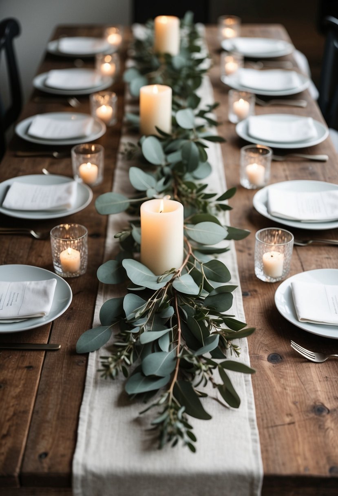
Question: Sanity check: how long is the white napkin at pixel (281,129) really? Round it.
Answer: about 0.2 m

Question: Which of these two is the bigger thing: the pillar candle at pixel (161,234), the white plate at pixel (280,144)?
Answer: the white plate

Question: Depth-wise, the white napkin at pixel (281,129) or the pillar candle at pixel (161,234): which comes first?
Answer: the pillar candle

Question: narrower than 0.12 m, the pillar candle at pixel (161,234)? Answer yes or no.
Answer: yes

